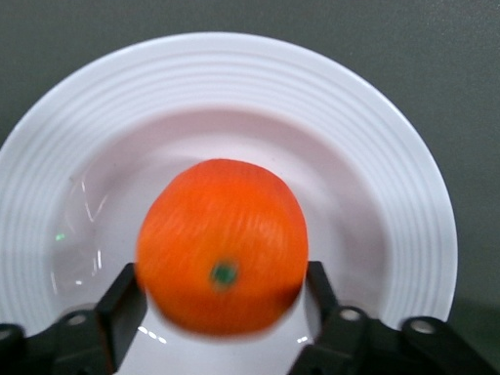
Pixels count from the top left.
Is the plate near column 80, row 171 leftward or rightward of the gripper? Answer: left
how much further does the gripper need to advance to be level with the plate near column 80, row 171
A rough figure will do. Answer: 15 mm
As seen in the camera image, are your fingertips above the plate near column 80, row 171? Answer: no
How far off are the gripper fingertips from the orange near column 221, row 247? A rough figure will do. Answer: 56 mm
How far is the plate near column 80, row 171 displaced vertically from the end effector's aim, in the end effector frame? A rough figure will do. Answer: up by 52 mm
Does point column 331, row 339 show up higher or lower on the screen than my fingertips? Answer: lower
